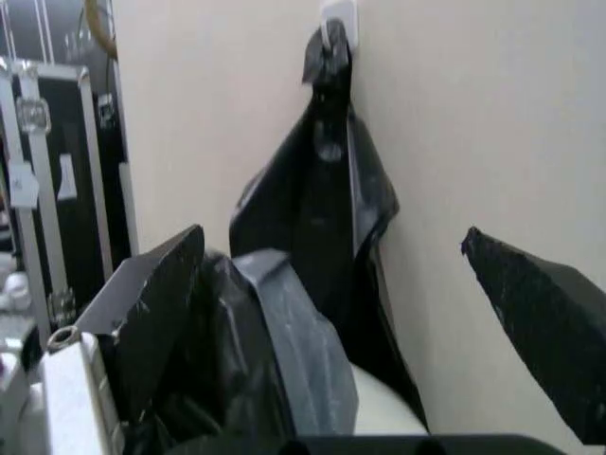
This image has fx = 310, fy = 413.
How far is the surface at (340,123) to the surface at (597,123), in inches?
9.1 inches
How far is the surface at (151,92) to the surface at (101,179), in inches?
22.3 inches
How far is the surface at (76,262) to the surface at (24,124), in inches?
14.0 inches
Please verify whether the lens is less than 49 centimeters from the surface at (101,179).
no
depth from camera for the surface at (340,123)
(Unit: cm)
37.0 centimeters
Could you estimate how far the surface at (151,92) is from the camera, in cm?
66.0 centimeters
